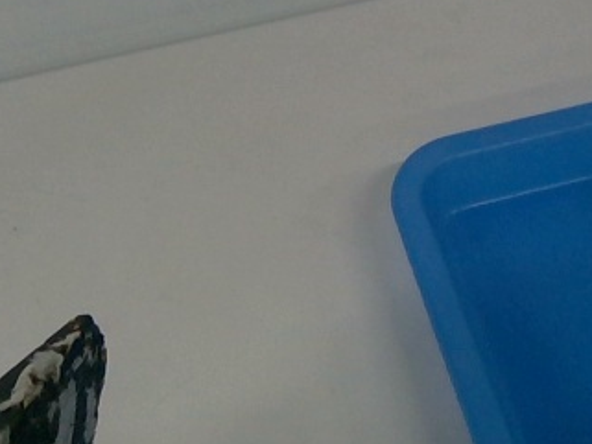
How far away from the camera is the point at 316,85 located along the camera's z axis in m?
0.425

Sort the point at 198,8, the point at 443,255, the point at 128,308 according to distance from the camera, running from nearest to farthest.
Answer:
1. the point at 443,255
2. the point at 128,308
3. the point at 198,8

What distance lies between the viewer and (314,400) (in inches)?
12.42

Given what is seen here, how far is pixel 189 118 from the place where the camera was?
1.386 feet

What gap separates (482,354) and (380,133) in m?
0.137

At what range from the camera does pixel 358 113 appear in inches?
16.04

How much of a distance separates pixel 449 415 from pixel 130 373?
0.137 meters

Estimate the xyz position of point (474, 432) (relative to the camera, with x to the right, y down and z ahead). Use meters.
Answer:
(0.064, 0.075, 0.267)

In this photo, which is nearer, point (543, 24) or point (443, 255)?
point (443, 255)

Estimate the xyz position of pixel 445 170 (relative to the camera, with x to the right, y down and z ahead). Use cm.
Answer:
(6.9, -2.4, 34.0)

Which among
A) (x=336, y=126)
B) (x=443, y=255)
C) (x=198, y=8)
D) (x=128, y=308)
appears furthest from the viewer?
(x=198, y=8)

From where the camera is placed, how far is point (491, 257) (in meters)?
0.340

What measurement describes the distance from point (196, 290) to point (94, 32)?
0.664 feet

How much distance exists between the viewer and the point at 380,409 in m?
0.309

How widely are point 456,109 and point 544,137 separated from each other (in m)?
0.068

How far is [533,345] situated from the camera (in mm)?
313

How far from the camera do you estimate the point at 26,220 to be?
39.2 centimetres

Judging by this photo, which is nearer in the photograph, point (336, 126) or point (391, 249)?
point (391, 249)

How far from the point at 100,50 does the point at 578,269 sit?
315 millimetres

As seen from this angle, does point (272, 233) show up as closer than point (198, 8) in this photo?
Yes

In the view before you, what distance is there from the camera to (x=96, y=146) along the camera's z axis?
1.371 ft

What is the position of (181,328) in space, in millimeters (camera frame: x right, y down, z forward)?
(-50, 48, 343)

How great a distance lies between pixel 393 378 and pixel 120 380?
0.117 meters
